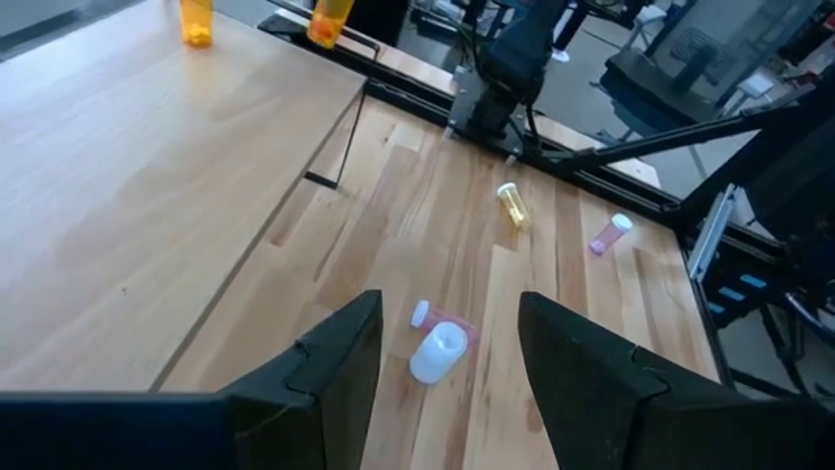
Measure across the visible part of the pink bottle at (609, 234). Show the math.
Real size ≈ 6.5 cm
Opposite edges: (593, 251), (627, 217)
Apparent size = √((627 - 593)² + (251 - 217)²) = 48 px
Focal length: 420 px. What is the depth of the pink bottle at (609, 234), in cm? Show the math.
Distance = focal length × real size / apparent size = 420 × 6.5 / 48 = 56.9 cm
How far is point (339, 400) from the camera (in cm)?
6.7
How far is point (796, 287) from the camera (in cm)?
71.8
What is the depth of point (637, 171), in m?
0.769
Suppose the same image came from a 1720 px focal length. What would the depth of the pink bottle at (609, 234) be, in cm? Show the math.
Distance = focal length × real size / apparent size = 1720 × 6.5 / 48 = 232.9 cm
